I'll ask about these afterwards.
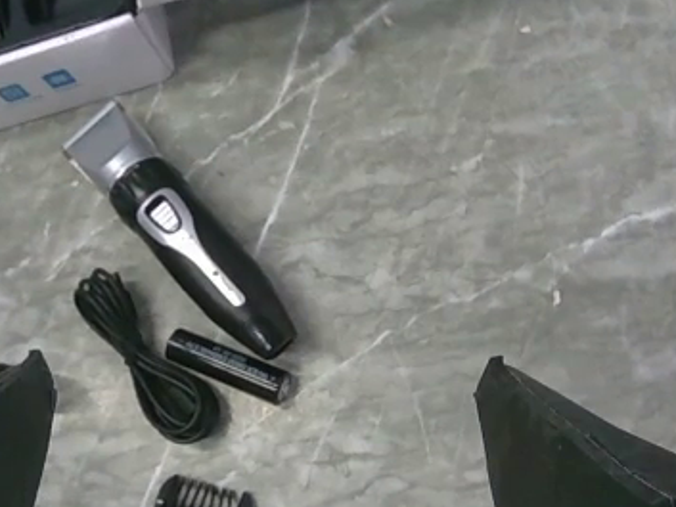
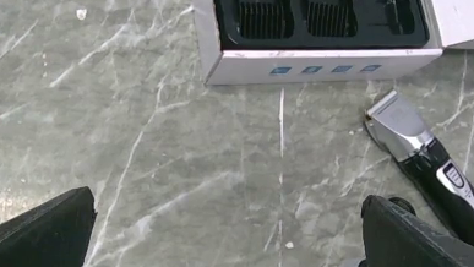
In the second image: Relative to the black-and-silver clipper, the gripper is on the left.
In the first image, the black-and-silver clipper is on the left.
